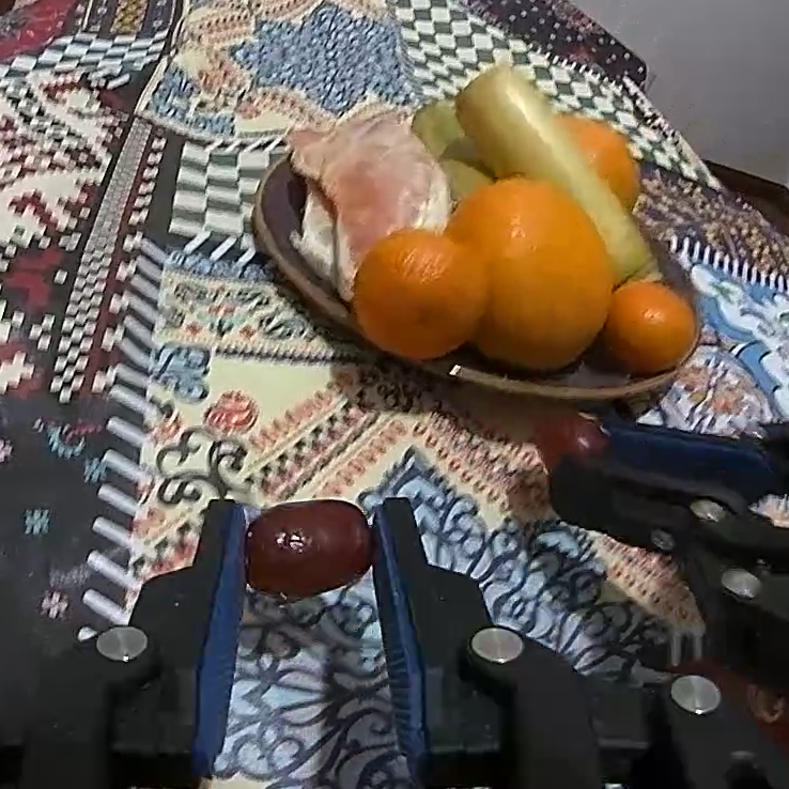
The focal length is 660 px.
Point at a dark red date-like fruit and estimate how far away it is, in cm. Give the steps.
Pixel: (303, 550)
Edge pixels: (308, 501), (308, 596)
Size in the image = 596 − 501 = 95 px
Real size ≈ 1.8 cm
Depth = focal length × real size ÷ size in the image = 660 × 1.8 ÷ 95 = 12.5 cm
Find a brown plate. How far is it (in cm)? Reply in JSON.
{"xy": [593, 381], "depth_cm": 20.8}
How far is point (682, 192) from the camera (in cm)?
40.2
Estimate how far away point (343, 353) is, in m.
0.216
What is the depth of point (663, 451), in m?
0.164
